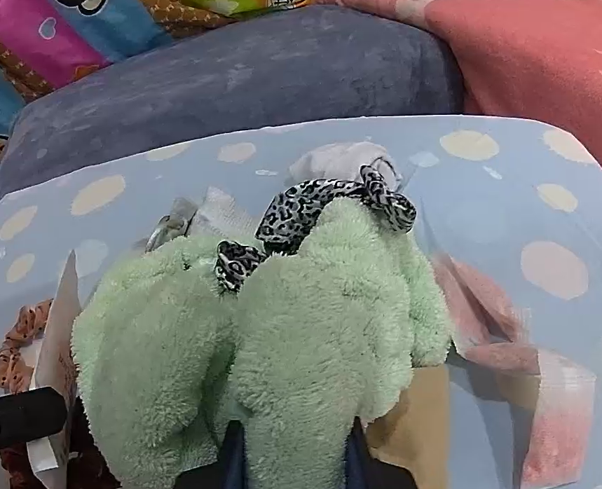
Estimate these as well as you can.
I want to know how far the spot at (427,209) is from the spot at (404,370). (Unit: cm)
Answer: 16.8 centimeters
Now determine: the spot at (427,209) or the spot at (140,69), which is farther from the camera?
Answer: the spot at (140,69)
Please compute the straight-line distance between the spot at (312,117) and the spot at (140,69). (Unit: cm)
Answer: 35.6 centimeters
